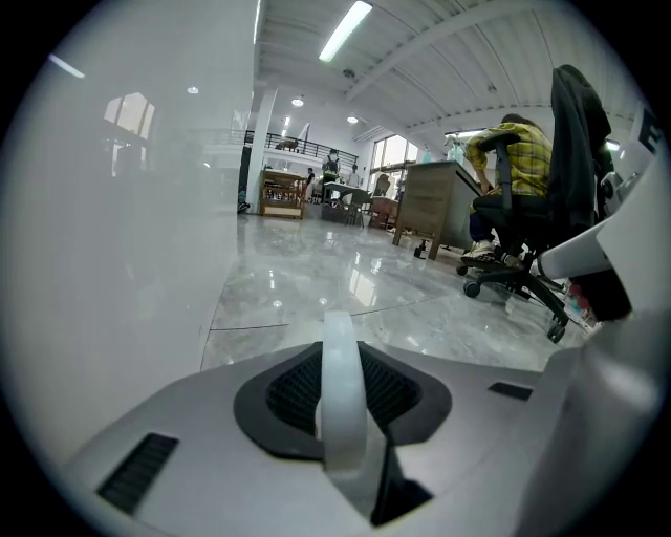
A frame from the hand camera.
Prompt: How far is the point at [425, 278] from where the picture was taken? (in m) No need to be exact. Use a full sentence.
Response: The point at [425, 278] is at a depth of 0.64 meters.

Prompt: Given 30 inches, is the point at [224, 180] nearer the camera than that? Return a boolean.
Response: True

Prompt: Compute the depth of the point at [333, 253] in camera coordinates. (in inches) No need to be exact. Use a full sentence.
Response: The point at [333, 253] has a depth from the camera of 30 inches.

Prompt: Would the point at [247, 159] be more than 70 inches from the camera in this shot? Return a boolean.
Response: True

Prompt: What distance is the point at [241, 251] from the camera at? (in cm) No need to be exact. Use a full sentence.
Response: The distance between the lens and the point at [241, 251] is 58 centimeters.

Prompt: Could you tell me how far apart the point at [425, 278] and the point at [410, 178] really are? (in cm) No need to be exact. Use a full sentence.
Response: Taking depth into account, the point at [425, 278] and the point at [410, 178] are 102 centimeters apart.

